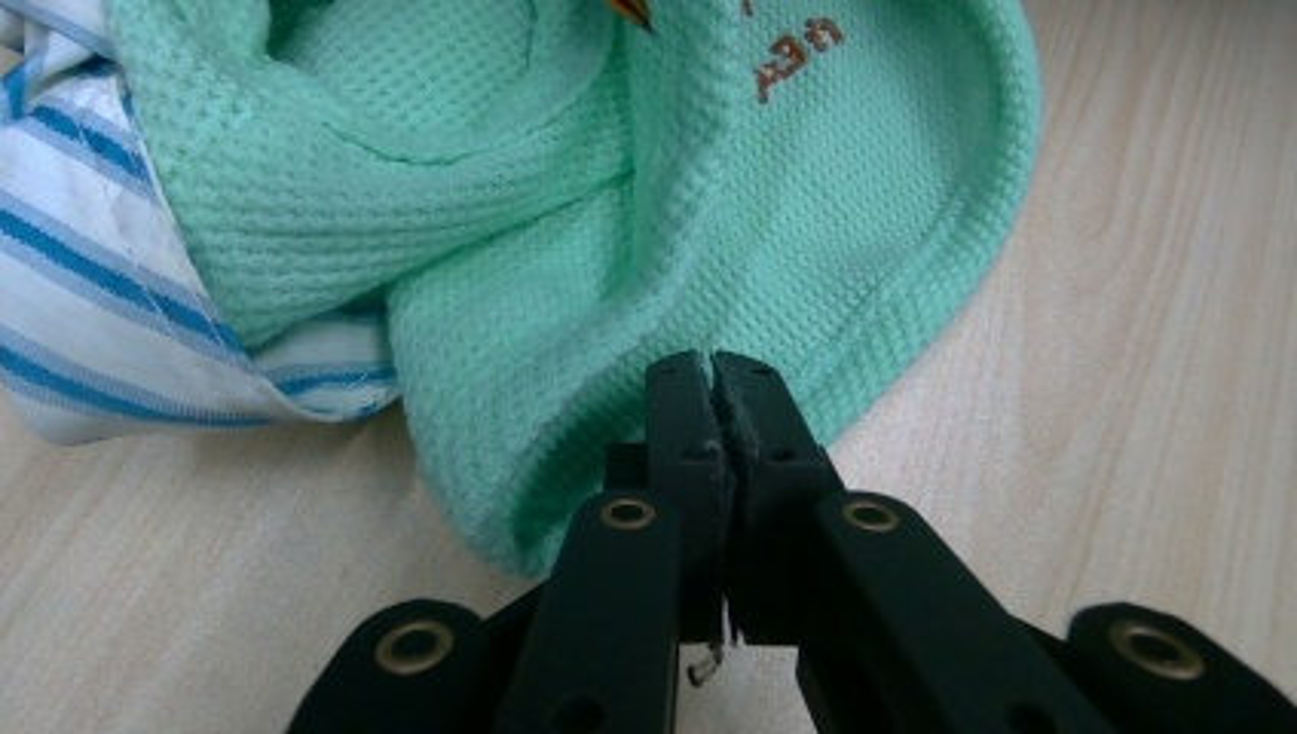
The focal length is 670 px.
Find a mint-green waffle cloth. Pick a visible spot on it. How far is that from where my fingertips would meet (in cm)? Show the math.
Where the fingertips would meet: at (705, 411), depth ≈ 11.4 cm
Mint-green waffle cloth: at (610, 194), depth ≈ 11.2 cm
Ahead = object depth - fingertip depth = 11.2 - 11.4 = -0.2 cm
Right of the fingertips ≈ -1.6 cm
Down from the fingertips ≈ -3.7 cm
Straight-line distance = √(ahead² + right² + down²) = √((-0.2)² + (-1.6)² + (-3.7)²) = 4.0 cm
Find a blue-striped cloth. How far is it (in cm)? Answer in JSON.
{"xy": [123, 359], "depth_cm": 7.7}
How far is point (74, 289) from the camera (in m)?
0.075
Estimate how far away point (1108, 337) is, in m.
0.137
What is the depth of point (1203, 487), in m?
0.130
